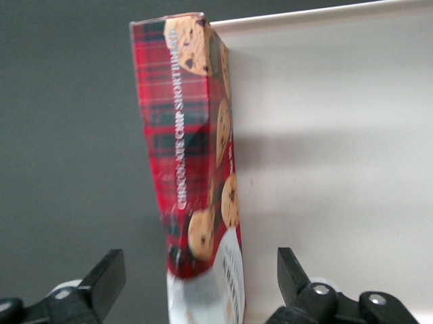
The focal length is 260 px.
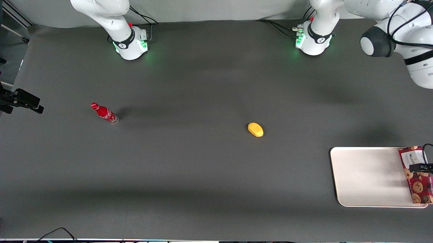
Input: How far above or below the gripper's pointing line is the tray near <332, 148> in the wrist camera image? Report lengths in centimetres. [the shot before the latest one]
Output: up 5.9 cm
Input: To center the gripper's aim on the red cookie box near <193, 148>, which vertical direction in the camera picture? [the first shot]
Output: up
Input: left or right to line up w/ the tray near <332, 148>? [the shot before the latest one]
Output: right
